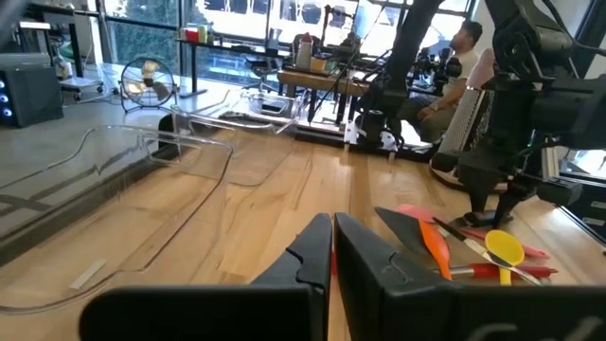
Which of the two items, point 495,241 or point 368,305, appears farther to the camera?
point 495,241

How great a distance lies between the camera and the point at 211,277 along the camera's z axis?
0.311 meters

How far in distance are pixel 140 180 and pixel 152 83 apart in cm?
395.3

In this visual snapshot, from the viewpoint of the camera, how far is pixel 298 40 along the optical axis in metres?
2.500

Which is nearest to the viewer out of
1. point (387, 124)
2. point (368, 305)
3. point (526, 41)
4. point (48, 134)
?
point (368, 305)

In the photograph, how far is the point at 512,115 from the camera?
39.2cm

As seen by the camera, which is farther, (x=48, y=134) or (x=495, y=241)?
(x=48, y=134)

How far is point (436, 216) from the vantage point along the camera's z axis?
1.628 feet

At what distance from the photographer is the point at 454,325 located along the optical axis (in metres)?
0.036

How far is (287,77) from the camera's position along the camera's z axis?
212.2 centimetres

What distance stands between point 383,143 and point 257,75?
3.851m

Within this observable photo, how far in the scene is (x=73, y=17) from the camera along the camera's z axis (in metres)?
3.974

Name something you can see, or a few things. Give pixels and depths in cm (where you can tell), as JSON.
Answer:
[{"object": "seated person", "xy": [465, 43]}, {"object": "desk fan", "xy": [150, 80], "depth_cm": 385.4}]

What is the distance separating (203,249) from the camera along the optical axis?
0.348 meters

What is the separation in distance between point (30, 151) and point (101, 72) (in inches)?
92.21

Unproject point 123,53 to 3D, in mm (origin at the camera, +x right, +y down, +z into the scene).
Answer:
(-2653, -1756, 4438)

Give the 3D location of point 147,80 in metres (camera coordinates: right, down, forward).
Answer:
(-1.996, -1.184, 3.851)

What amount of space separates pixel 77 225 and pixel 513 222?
637 millimetres
